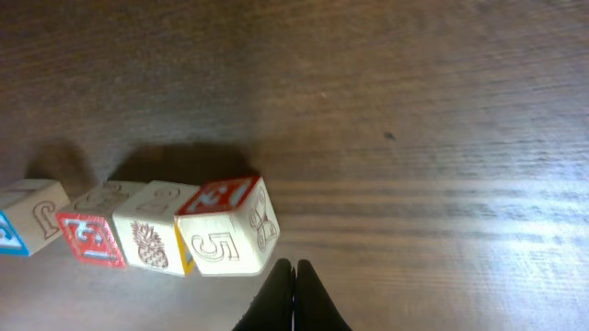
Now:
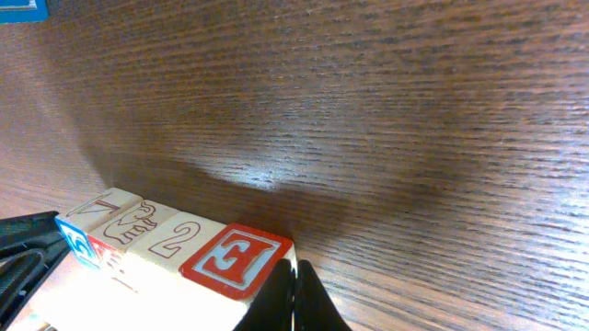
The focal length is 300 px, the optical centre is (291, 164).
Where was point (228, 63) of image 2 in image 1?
[72, 57]
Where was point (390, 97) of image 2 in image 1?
[166, 64]
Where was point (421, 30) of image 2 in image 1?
[167, 26]
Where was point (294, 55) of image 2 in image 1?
[111, 47]
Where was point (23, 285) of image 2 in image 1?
out of view
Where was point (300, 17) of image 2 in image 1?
[107, 23]
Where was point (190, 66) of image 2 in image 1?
[45, 62]
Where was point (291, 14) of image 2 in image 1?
[102, 22]
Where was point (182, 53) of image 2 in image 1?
[37, 54]
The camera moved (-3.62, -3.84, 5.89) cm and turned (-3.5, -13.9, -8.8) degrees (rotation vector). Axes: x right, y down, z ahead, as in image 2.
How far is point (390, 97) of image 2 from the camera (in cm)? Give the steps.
Same point in image 1: (166, 64)
Lens distortion: small
With the camera's turn undone = (166, 64) rotated by (3.5, 13.9, 8.8) degrees = (260, 38)
Parallax in x = 260 − 390 = -130 px
Pixels from centre = 260 − 291 = -31 px
Depth = (focal length × move right − pixels from centre × move ahead) ÷ parallax = (300 × (-3.62) − (-31) × 5.89) ÷ (-130) = (-1086 − (-182.59)) ÷ (-130) = -903.41 ÷ (-130) = 6.9 cm
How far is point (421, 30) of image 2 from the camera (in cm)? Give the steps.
Same point in image 1: (167, 26)
Lens distortion: small
With the camera's turn undone = (167, 26) rotated by (3.5, 13.9, 8.8) degrees = (266, 1)
Parallax in x = 266 − 421 = -155 px
Pixels from centre = 266 − 291 = -25 px
Depth = (focal length × move right − pixels from centre × move ahead) ÷ parallax = (300 × (-3.62) − (-25) × 5.89) ÷ (-155) = (-1086 − (-147.25)) ÷ (-155) = -938.75 ÷ (-155) = 6.1 cm
